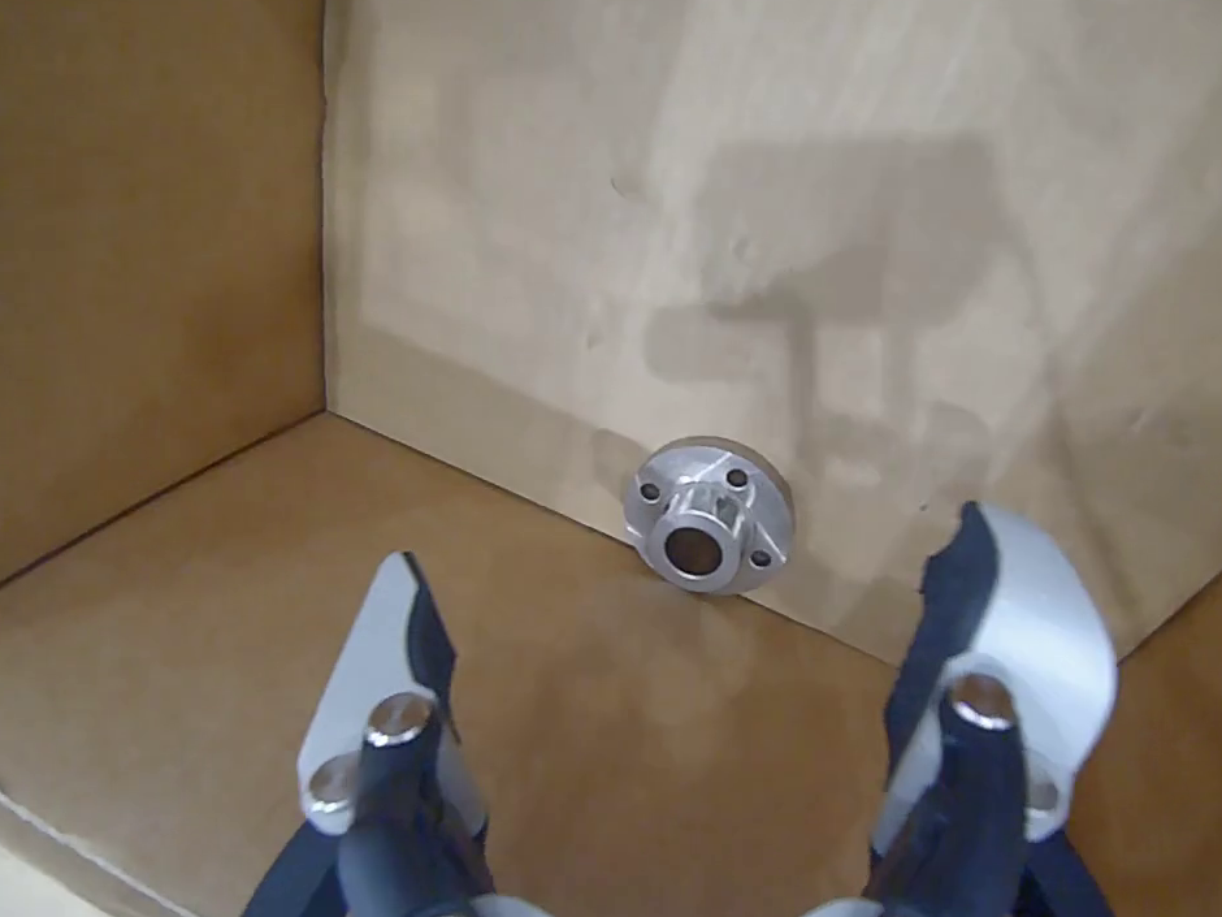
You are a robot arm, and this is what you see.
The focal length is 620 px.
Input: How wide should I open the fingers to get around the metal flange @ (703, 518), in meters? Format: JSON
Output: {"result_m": 0.056}
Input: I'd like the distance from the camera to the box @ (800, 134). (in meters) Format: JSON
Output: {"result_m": 0.143}
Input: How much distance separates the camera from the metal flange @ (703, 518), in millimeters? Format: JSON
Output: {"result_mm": 191}
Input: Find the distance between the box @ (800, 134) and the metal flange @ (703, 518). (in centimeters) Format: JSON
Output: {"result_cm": 10.4}
